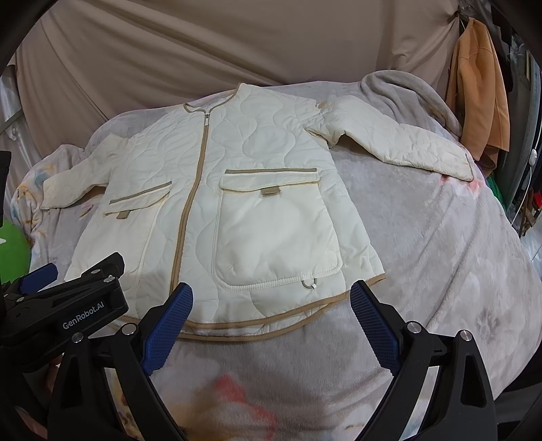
pixel column 358, row 238 farther than pixel column 186, row 293 by (cm) ... 13
pixel column 297, row 172 depth estimate (cm) ... 32
depth at pixel column 191, row 396 (cm) ... 16
true distance pixel column 359, row 170 to pixel column 358, row 238 (cm) ... 18
pixel column 277, row 294 camera depth (cm) ... 21
